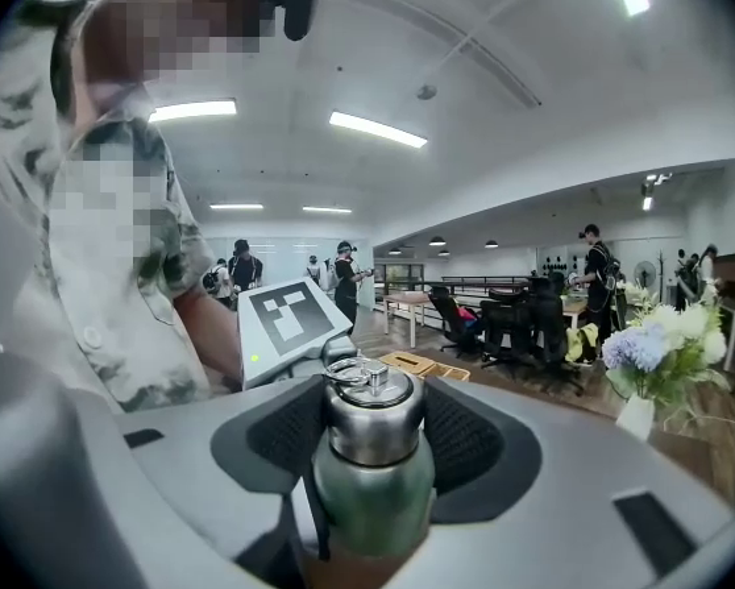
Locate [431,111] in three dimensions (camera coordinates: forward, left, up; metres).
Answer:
(2.108, -0.888, 2.599)

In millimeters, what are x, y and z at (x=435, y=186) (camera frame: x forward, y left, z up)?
(3518, -1343, 2150)

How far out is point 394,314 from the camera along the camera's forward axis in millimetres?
5197

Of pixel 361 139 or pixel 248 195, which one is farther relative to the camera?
pixel 248 195

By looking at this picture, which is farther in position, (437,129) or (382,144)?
(382,144)

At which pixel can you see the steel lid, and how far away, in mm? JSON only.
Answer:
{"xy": [370, 415], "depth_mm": 79}

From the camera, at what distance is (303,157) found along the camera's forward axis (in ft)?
10.510

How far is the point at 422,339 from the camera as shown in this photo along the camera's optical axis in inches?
133.30

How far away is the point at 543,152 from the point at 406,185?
2.975 meters

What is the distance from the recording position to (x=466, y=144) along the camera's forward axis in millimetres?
2610

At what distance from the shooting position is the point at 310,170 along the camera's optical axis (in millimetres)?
3660

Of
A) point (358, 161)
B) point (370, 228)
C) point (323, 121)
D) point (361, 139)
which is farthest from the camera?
point (370, 228)

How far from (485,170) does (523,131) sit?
2.766 ft

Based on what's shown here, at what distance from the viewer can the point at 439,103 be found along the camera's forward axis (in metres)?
1.945

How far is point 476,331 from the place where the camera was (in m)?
2.393

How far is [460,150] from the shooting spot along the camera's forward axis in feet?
9.080

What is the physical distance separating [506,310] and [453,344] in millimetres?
1418

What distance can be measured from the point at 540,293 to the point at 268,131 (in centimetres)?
414.7
